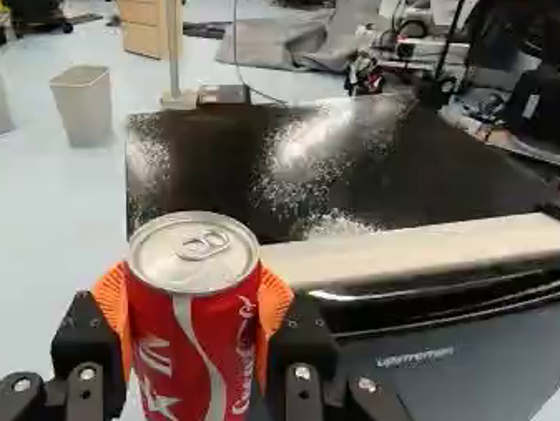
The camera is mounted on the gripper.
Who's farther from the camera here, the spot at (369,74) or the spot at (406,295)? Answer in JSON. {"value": "spot at (369,74)"}
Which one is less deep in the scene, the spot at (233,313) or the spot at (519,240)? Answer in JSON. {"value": "spot at (233,313)"}
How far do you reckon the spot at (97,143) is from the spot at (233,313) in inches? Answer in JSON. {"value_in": 90.2}
